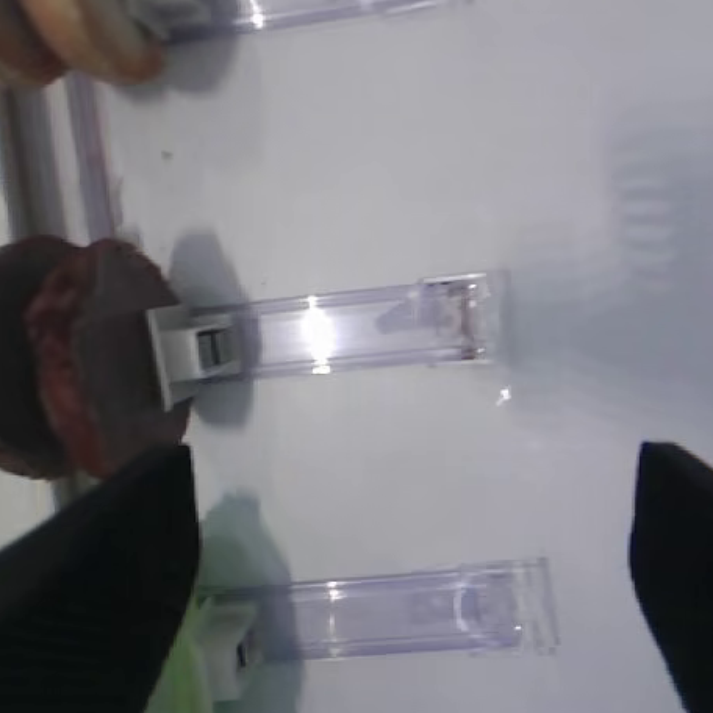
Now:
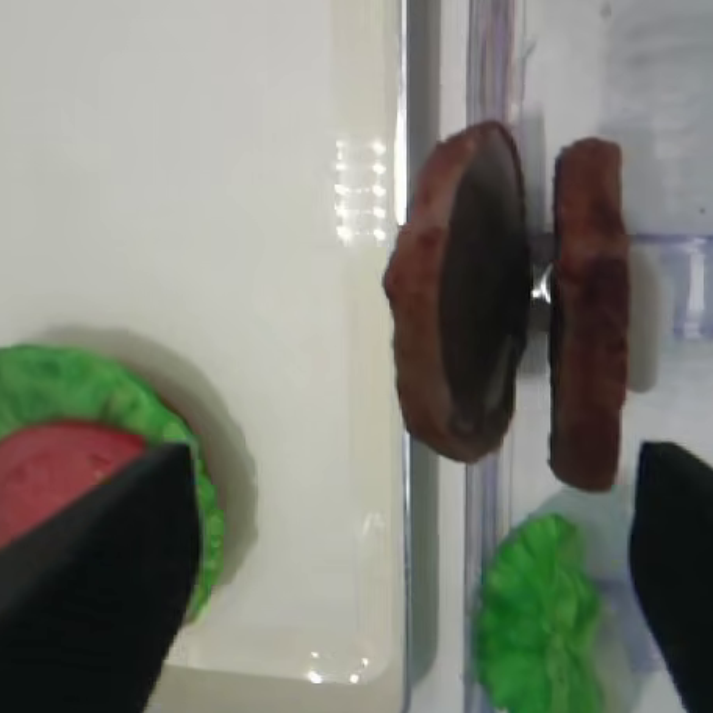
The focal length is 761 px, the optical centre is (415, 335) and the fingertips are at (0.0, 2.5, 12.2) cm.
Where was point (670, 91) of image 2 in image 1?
[221, 203]
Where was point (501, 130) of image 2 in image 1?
[55, 242]
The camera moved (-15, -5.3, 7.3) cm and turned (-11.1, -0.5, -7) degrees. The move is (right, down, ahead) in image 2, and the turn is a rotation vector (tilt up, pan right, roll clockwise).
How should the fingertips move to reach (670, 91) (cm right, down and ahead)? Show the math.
Match in image 1: (221, 203)
Lens distortion: small
With the camera's turn undone = (221, 203) rotated by (11.1, 0.5, 7) degrees = (245, 20)
Disparity in x = 245 − 670 = -425 px
Pixels from centre = 245 − 415 = -170 px
Depth = (focal length × move right − pixels from centre × move ahead) / disparity = (761 × (-15) − (-170) × 7.3) / (-425) = (-11415 − (-1241)) / (-425) = -10174 / (-425) = 23.9 cm
Right of the camera ≈ 7.9 cm
Down from the camera ≈ -7.6 cm
Offset = (right, down, depth) − fingertips = (7.9, -7.6, 23.9) − (0.0, 2.5, 12.2) = (7.9, -10.1, 11.7) cm
Would the fingertips close on that exact spot? no
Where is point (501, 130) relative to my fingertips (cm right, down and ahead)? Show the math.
Match in image 1: (55, 242)
Lens distortion: small
With the camera's turn undone = (55, 242) rotated by (11.1, 0.5, 7) degrees = (69, 42)
Disparity in x = 69 − 501 = -432 px
Pixels from centre = 69 − 415 = -346 px
Depth = (focal length × move right − pixels from centre × move ahead) / disparity = (761 × (-15) − (-346) × 7.3) / (-432) = (-11415 − (-2525.8)) / (-432) = -8889.2 / (-432) = 20.6 cm
Right of the camera = (x − centre x) × depth / focal length = (501 − 415) × 20.6 / 761 = 2.3 cm
Down from the camera = (y − centre y) × depth / focal length = (130 − 335) × 20.6 / 761 = -5.5 cm
Offset = (right, down, depth) − fingertips = (2.3, -5.5, 20.6) − (0.0, 2.5, 12.2) = (2.3, -8.0, 8.4) cm
Would the fingertips close on that exact spot? no
